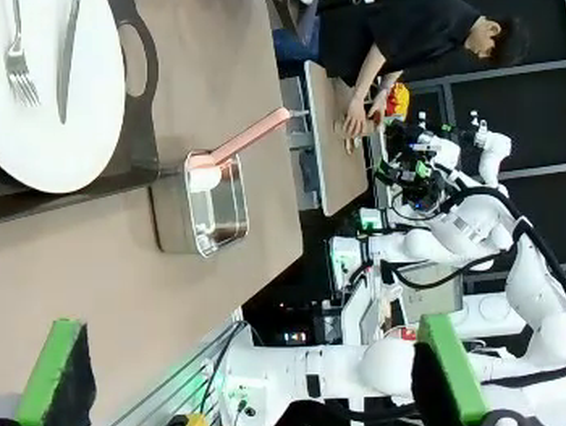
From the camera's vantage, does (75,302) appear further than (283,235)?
No

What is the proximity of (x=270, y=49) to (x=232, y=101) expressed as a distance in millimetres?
325

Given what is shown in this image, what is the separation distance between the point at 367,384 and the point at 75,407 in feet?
3.356

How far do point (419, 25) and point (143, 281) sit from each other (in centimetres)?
206.5

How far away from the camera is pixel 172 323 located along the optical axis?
692 mm

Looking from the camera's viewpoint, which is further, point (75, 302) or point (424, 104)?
point (424, 104)

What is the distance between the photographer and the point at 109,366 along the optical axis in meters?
0.556

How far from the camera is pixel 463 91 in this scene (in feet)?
14.917

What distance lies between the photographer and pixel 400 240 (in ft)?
7.329

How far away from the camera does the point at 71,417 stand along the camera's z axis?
0.137 metres

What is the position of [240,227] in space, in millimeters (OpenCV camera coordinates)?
(-60, 21, 819)

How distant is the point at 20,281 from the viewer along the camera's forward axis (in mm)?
449

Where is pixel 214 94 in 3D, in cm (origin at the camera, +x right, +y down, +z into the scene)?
(-10.7, -18.4, 90.1)

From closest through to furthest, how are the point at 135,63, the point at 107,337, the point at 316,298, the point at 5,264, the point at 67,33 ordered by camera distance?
the point at 5,264, the point at 67,33, the point at 107,337, the point at 135,63, the point at 316,298

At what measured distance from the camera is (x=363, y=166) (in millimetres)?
3025

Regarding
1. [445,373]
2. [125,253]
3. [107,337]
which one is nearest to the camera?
[445,373]

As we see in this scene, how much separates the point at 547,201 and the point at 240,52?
4.200 m

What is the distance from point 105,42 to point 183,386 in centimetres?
65.4

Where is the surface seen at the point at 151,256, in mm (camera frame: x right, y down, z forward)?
(-151, 51, 663)

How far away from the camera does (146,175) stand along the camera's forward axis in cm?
63.4

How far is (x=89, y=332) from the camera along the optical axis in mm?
531

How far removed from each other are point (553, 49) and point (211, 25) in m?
4.179

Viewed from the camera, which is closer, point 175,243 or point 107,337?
point 107,337
